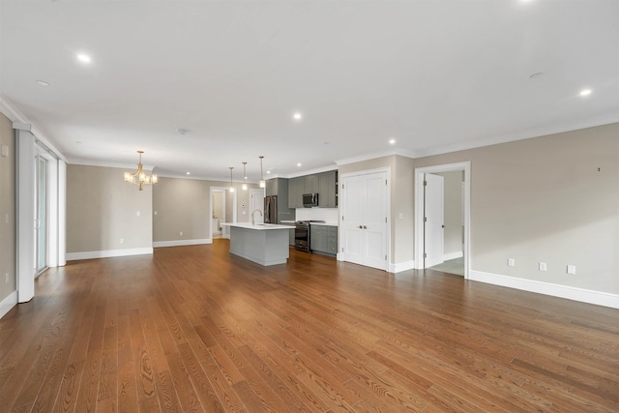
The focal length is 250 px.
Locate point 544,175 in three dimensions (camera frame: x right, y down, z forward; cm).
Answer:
(366, -48, 395)

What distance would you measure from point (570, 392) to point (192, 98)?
4.28 m

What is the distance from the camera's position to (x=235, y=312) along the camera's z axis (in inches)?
127

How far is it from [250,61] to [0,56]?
205 centimetres

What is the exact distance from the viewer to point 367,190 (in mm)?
5934

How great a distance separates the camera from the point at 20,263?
3.54 metres

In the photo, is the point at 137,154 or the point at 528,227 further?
the point at 137,154

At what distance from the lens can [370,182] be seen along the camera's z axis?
5855 millimetres

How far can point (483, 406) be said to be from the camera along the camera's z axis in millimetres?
1706

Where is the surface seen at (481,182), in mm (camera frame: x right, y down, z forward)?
(3133, -441, 4621)

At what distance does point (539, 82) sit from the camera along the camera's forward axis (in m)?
2.52

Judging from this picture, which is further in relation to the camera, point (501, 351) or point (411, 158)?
point (411, 158)

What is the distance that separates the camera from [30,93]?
278 cm

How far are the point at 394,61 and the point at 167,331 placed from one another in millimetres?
3459

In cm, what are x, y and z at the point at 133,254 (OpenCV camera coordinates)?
(-495, 136, 714)

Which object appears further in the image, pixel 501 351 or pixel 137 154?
pixel 137 154

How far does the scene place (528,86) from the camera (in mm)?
2604

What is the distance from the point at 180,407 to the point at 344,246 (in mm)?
5189

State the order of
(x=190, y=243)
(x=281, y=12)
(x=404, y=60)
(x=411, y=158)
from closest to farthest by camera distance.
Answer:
(x=281, y=12), (x=404, y=60), (x=411, y=158), (x=190, y=243)

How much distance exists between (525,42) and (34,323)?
18.1ft

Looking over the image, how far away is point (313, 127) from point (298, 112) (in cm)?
63

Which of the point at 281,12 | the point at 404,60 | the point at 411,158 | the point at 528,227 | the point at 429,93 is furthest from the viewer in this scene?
the point at 411,158

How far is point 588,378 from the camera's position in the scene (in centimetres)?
201
